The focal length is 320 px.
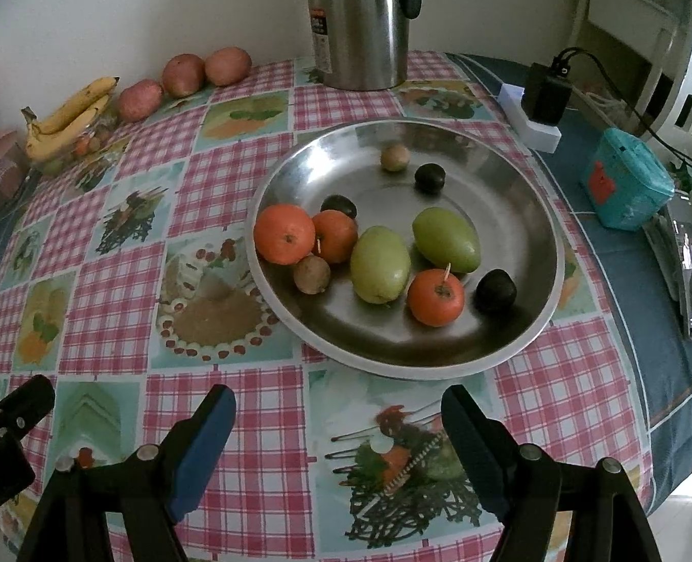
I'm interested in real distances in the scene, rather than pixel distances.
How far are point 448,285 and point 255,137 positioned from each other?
0.859ft

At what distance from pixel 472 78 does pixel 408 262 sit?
374mm

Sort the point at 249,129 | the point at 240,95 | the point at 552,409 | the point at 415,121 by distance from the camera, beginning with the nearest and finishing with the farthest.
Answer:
the point at 552,409, the point at 415,121, the point at 249,129, the point at 240,95

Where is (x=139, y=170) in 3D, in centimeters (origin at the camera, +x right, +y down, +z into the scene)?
(-25.3, -14.3, 30.9)

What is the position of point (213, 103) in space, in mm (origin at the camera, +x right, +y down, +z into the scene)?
(-184, -257, 364)

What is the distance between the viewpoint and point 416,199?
0.830ft

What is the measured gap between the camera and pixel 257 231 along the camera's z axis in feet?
0.614

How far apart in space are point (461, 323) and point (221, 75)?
0.465 meters

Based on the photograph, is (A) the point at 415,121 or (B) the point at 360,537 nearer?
(B) the point at 360,537

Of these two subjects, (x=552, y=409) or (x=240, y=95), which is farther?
(x=240, y=95)

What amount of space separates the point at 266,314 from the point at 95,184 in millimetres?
343

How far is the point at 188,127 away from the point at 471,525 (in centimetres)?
48.6

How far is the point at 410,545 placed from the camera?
0.404ft

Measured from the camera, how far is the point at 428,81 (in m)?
0.362

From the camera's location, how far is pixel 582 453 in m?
0.140

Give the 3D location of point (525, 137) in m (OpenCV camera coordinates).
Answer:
(0.203, -0.167, 0.286)

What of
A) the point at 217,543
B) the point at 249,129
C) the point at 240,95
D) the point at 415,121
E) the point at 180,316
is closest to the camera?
the point at 217,543

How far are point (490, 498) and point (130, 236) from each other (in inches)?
13.28

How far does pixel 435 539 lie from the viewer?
124 mm

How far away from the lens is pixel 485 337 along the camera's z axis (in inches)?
7.21

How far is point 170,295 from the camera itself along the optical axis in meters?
0.223

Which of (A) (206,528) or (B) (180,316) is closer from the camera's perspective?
(A) (206,528)

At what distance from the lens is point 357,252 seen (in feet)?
0.633
